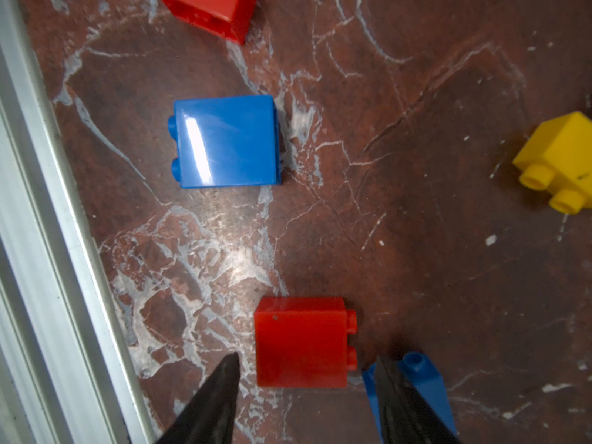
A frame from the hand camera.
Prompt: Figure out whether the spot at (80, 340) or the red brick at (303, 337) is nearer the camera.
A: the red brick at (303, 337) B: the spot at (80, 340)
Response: A

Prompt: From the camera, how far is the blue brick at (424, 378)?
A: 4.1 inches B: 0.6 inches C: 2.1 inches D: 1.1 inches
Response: A

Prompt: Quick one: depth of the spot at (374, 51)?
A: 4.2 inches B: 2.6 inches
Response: A

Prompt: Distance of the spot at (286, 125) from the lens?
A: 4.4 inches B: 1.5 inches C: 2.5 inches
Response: A

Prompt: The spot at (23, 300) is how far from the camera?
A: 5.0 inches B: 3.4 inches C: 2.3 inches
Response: A

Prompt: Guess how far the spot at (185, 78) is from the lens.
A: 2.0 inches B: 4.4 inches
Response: B

